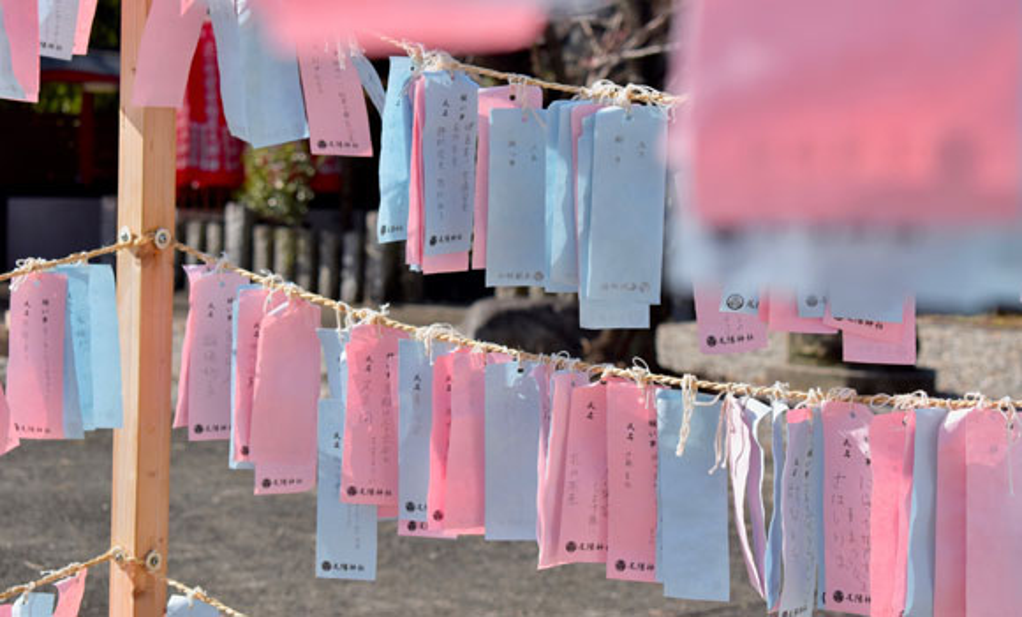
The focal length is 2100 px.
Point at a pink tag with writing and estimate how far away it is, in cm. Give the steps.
Location: (631, 482)
Endpoints: (628, 383), (633, 579)
Apparent span = √((633 - 628)² + (579 - 383)²) = 196 px
Physical span ≈ 17.0 cm
Depth = focal length · physical span / apparent span = 2100 · 17.0 / 196 = 182.1 cm
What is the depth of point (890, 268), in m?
0.921
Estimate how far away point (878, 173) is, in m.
0.913
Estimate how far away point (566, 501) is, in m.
1.836
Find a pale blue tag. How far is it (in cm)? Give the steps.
Location: (585, 302)
Endpoints: (582, 120), (610, 328)
Apparent span = √((610 - 582)² + (328 - 120)²) = 210 px
Physical span ≈ 17.7 cm
Depth = focal length · physical span / apparent span = 2100 · 17.7 / 210 = 177.0 cm
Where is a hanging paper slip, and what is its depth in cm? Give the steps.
Location: (688, 513)
Endpoints: (679, 392), (700, 598)
Apparent span = √((700 - 679)² + (598 - 392)²) = 207 px
Physical span ≈ 17.8 cm
Depth = focal length · physical span / apparent span = 2100 · 17.8 / 207 = 180.6 cm
